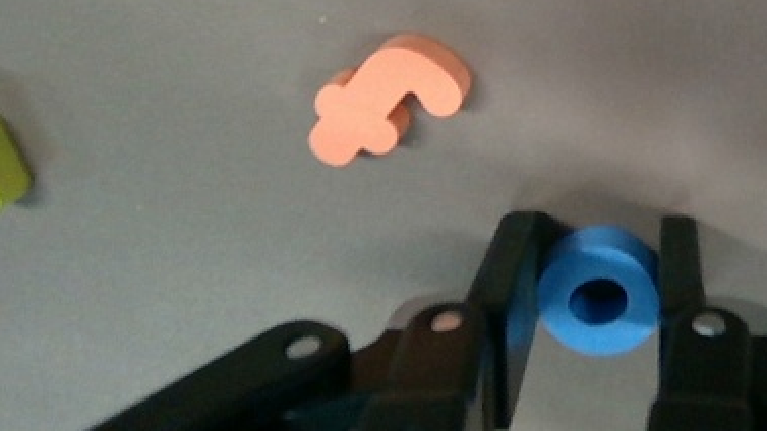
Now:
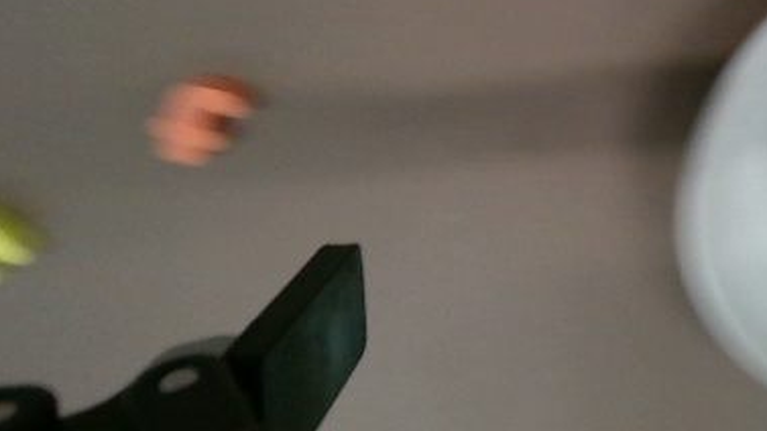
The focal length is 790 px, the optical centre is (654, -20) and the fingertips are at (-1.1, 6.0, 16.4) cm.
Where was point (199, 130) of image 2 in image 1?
[379, 118]
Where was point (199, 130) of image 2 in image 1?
[379, 118]
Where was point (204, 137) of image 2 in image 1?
[376, 129]
